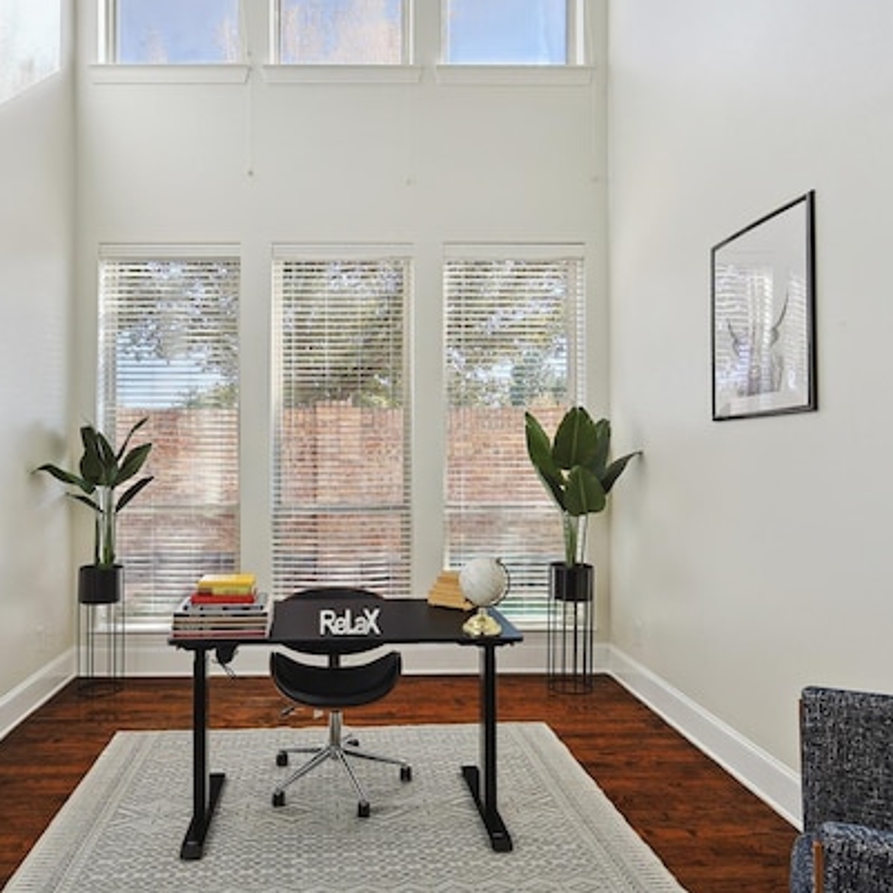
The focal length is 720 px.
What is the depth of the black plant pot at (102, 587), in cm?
409.0
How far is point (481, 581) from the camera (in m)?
2.646
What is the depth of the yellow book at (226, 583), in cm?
269.5
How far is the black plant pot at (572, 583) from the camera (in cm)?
410.9
